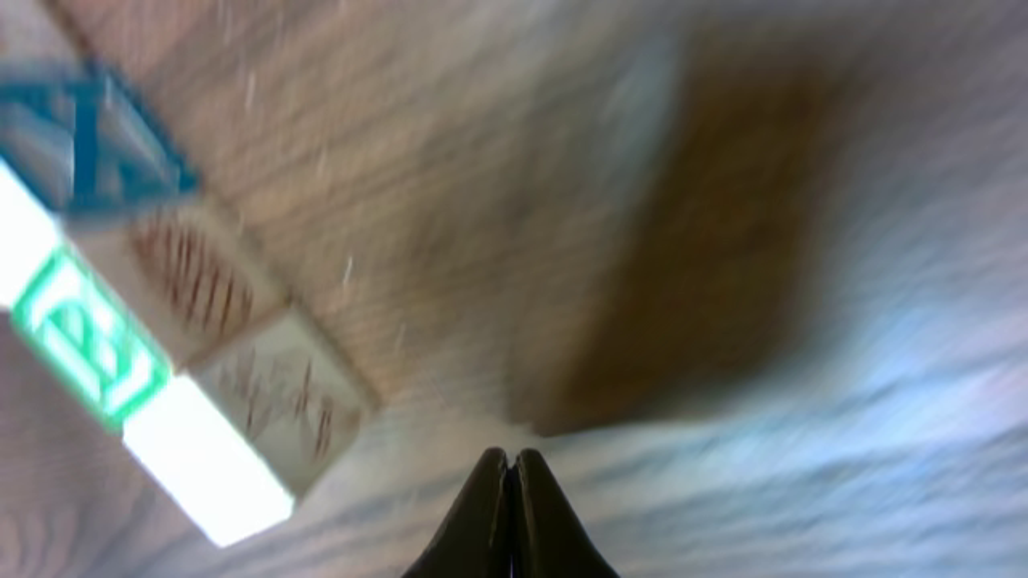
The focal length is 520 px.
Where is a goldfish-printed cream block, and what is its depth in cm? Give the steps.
Location: (294, 400)
Edges: (239, 335), (340, 454)
Apparent span = √((340 − 239)² + (454 − 335)²) = 156 px
Physical span ≈ 3.1 cm
Distance = focal length × physical span ÷ apparent span = 520 × 3.1 ÷ 156 = 10.3 cm
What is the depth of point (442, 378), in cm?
10.8
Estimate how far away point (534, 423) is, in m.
0.105
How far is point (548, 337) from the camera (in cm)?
9.6
